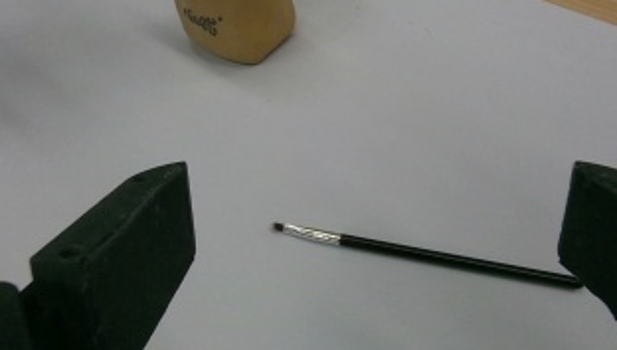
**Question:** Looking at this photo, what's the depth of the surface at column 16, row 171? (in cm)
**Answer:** 26.5 cm

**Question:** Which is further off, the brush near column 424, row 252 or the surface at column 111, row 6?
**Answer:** The surface at column 111, row 6

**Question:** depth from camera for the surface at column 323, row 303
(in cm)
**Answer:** 20.0 cm

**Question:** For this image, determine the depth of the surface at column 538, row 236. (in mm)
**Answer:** 208 mm

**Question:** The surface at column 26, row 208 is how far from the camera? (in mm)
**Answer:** 248 mm

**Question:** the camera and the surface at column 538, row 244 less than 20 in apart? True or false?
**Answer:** True

